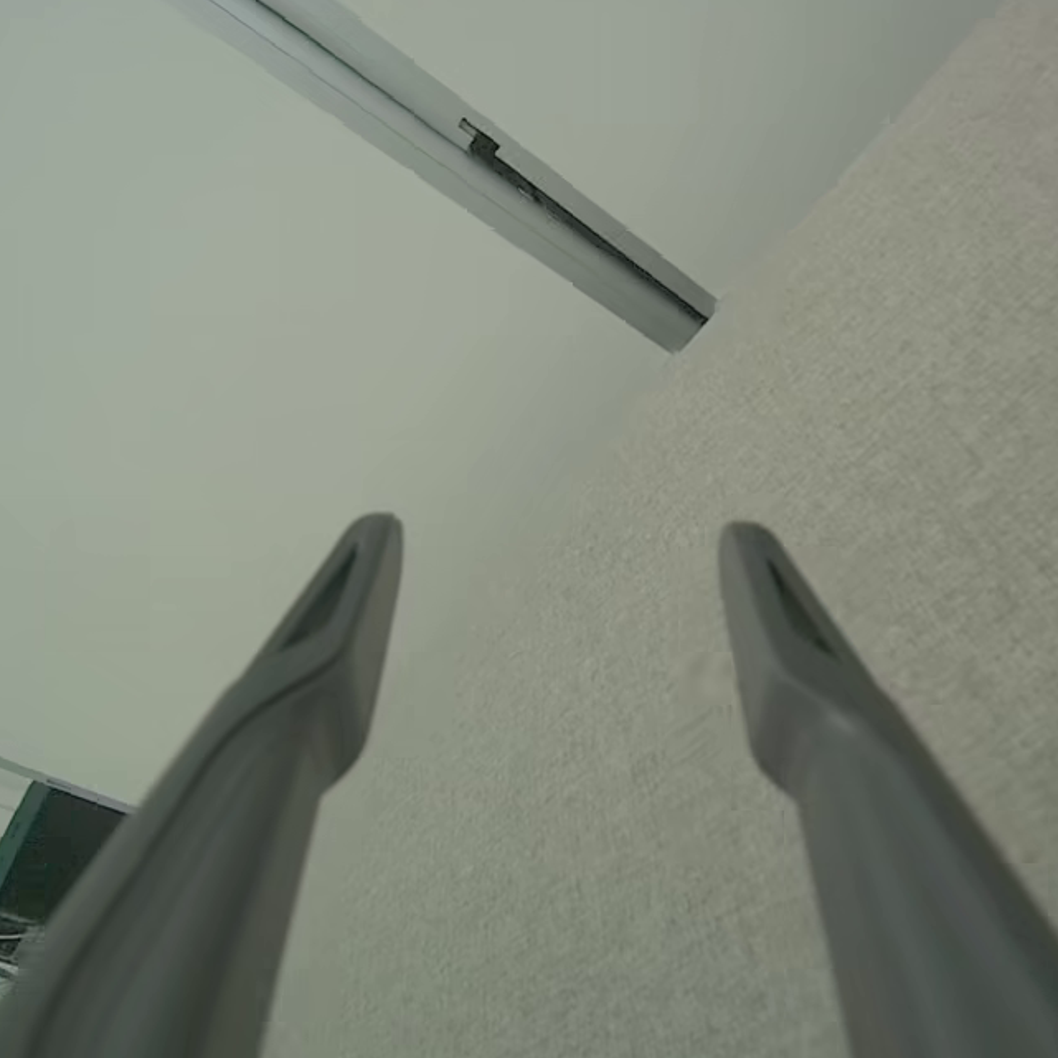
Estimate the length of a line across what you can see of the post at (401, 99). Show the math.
Real size ≈ 6.5 cm
Edge pixels: (372, 142), (422, 70)
Size in the image = √((422 - 372)² + (142 - 70)²) = 88 px
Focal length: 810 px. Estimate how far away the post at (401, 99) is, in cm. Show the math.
Depth = focal length × real size / size in the image = 810 × 6.5 / 88 = 59.8 cm
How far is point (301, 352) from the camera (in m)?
0.728
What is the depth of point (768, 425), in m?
0.293
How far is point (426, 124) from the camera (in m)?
0.625
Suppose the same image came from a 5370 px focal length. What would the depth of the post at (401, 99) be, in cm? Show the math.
Depth = focal length × real size / size in the image = 5370 × 6.5 / 88 = 396.6 cm
